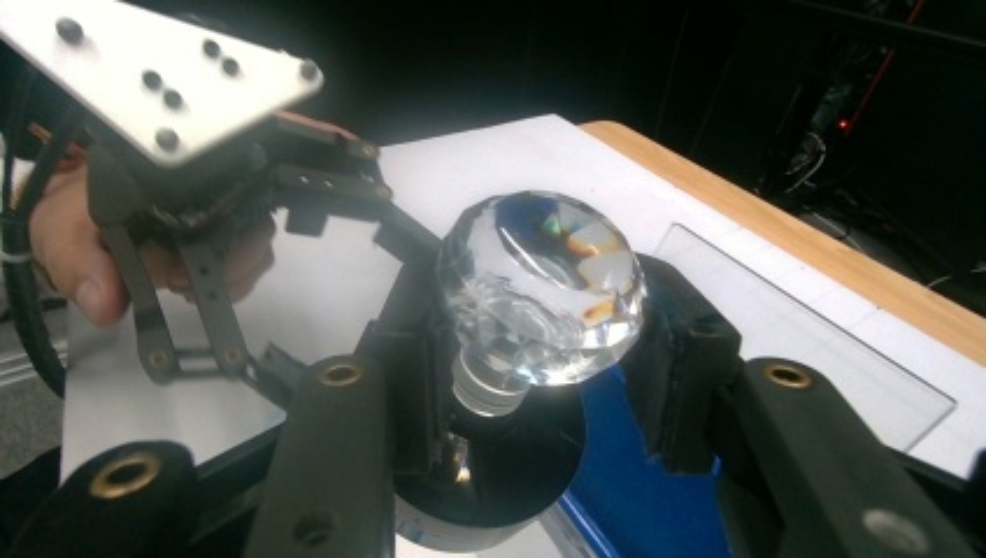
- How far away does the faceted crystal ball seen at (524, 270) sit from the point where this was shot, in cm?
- About 8 cm from the camera.
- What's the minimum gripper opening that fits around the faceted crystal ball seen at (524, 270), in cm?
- The faceted crystal ball seen at (524, 270): about 3 cm.
